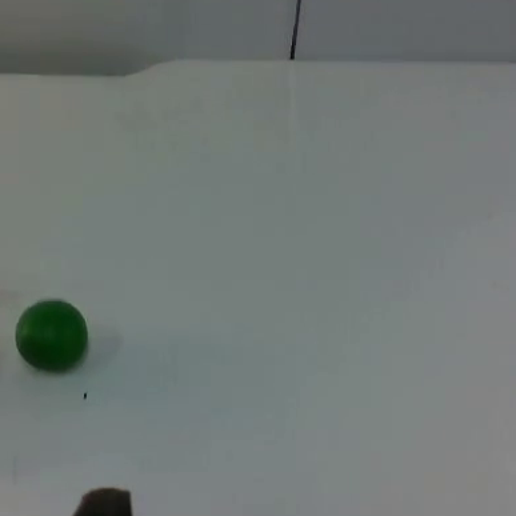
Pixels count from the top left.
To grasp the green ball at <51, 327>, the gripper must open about 42 millimetres.
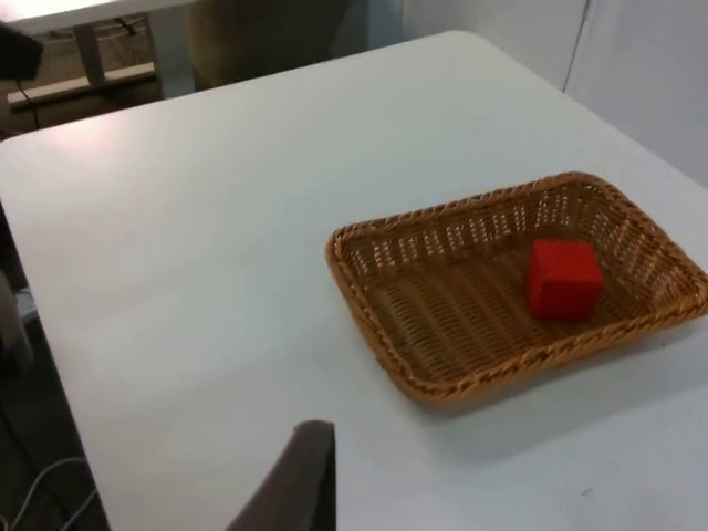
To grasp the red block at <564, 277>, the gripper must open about 63 millimetres.
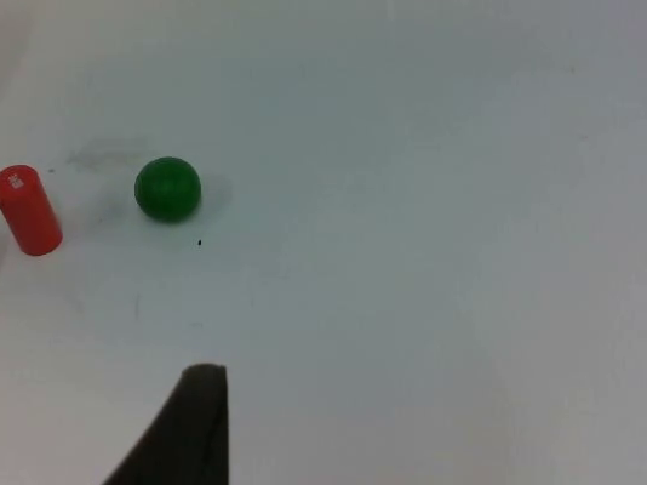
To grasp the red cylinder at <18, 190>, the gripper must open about 27 millimetres.
